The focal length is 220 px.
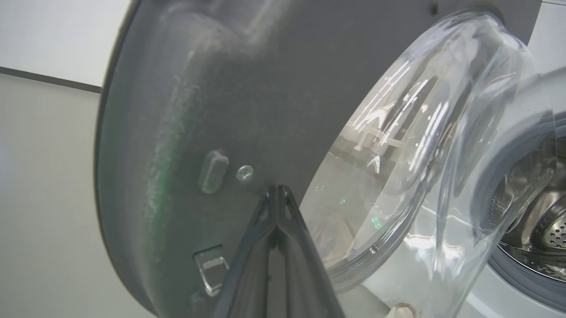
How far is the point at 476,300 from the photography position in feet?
1.284

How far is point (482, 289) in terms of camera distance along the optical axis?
38.8 centimetres

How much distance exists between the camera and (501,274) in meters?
0.374
